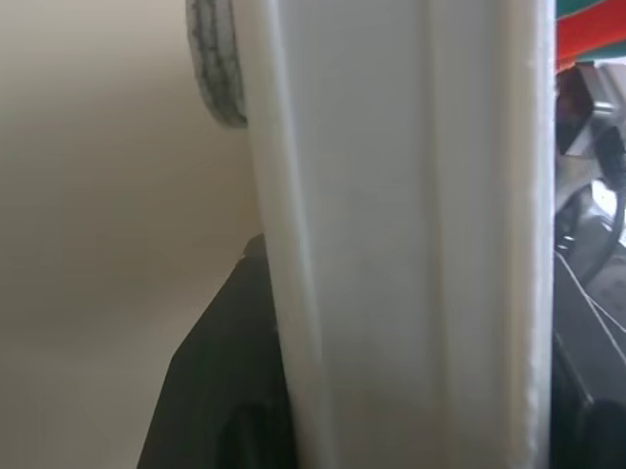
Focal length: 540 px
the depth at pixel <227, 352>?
About 2.5 inches.
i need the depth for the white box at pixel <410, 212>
About 2.2 inches.
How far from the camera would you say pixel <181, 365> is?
About 2.5 inches.
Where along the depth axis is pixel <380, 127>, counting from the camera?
About 2.2 inches.
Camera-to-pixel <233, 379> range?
About 2.3 inches.
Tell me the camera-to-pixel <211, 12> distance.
About 2.4 inches.
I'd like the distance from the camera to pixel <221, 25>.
About 2.4 inches.
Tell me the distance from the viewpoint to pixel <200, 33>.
About 2.4 inches.
